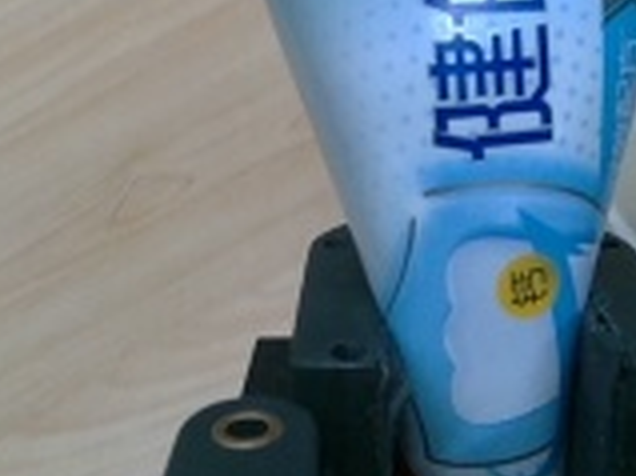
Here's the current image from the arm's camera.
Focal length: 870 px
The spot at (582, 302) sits 8.4cm from the camera.
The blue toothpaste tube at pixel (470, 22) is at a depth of 7.7cm.
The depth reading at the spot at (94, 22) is 34.2cm.
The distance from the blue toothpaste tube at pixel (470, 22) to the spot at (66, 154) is 26.0cm.
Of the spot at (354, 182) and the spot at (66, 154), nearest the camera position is the spot at (354, 182).
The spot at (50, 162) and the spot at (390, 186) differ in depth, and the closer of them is the spot at (390, 186).
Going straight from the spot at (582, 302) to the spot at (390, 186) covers 2.3cm.
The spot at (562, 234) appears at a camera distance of 8.1cm.
